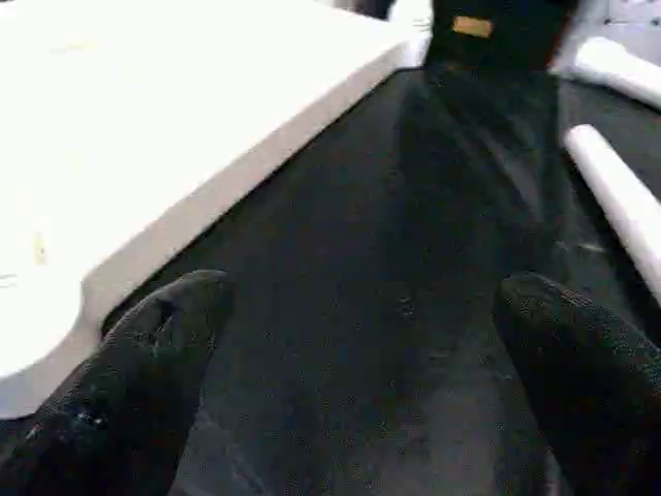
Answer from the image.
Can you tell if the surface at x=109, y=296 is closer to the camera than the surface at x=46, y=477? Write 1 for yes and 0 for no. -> 0
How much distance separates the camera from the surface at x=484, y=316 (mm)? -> about 213 mm
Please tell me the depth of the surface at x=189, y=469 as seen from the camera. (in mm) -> about 147 mm
